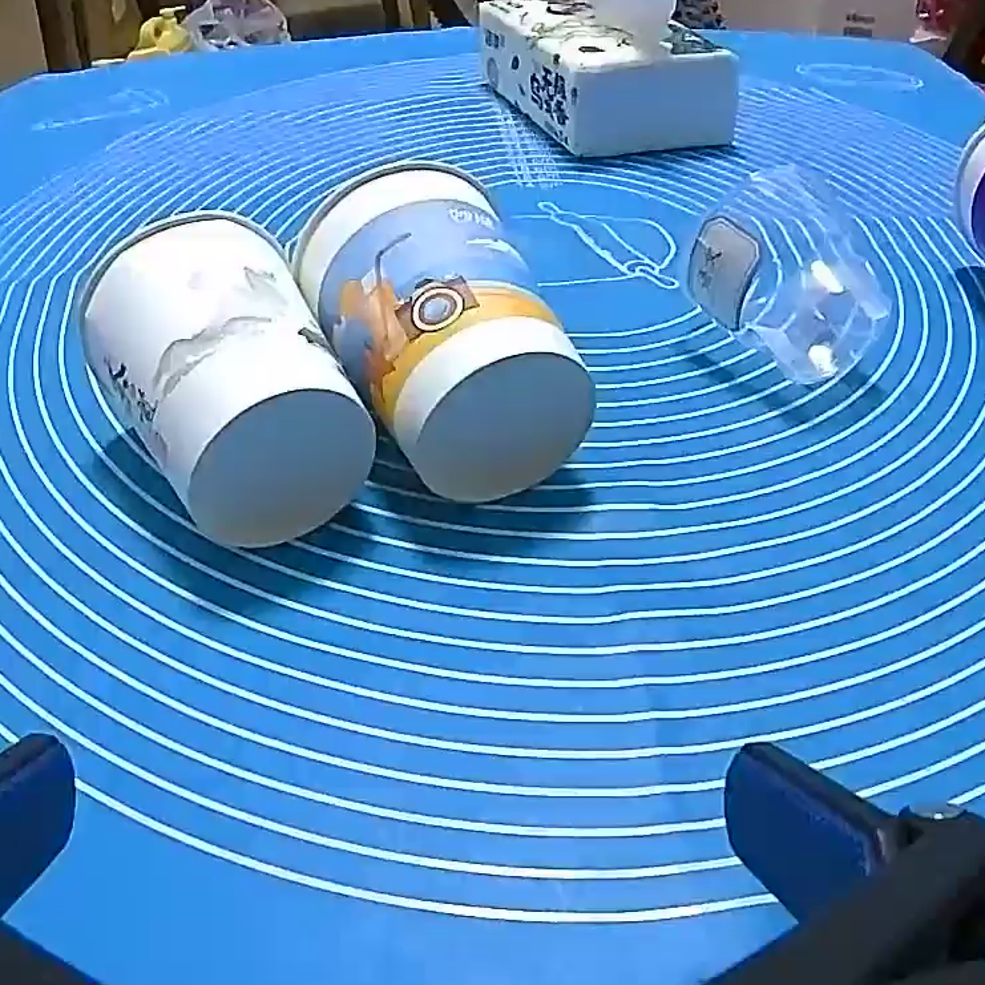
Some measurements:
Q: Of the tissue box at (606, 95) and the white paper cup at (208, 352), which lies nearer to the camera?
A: the white paper cup
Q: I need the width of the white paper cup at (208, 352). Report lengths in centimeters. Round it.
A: 5 centimeters
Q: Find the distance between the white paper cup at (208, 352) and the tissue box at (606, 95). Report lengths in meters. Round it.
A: 0.27 meters
